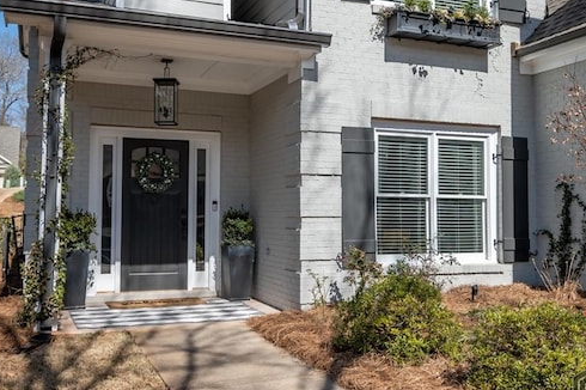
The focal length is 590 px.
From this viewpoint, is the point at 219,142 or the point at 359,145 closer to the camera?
the point at 359,145

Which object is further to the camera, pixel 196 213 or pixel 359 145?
pixel 196 213

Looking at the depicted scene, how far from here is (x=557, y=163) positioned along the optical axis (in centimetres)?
742

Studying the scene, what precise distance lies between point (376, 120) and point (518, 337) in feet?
12.6

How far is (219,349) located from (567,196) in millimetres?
4731

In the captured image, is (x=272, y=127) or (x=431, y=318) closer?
(x=431, y=318)

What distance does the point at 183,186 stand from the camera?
26.0 feet

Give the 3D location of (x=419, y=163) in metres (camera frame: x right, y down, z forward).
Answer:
(1.54, -0.39, 7.21)

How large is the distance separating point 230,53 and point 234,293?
305cm

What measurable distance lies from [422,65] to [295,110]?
69.0 inches

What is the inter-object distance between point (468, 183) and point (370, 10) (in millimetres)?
2480

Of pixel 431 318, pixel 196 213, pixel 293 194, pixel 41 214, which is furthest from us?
pixel 196 213

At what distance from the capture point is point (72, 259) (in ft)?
22.1

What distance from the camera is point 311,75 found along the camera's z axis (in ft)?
21.7

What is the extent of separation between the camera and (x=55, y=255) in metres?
5.60

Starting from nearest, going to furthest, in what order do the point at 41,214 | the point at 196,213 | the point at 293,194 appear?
the point at 41,214 < the point at 293,194 < the point at 196,213

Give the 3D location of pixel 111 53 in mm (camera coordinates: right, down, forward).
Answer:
(-1896, -1483, 6133)

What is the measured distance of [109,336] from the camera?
5.43 metres

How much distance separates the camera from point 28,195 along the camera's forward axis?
21.5 feet

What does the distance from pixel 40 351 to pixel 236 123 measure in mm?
4173

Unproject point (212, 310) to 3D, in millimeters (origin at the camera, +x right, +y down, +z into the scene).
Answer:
(-950, 1357, 6957)

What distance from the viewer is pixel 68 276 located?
22.3 ft

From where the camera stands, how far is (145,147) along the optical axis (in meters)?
7.75
